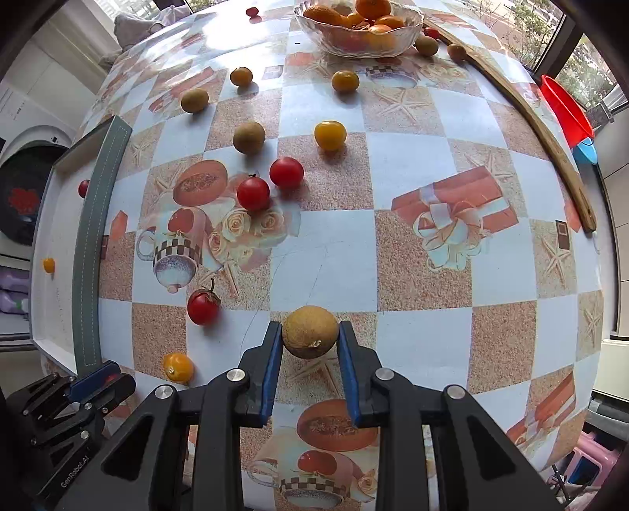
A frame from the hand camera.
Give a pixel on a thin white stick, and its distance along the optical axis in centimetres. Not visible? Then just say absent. absent
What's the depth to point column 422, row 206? 14.2cm.
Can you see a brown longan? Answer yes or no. Yes.
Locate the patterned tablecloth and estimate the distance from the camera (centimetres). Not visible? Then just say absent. column 413, row 188, 14.4cm
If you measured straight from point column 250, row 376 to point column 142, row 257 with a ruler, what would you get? 16.1cm.
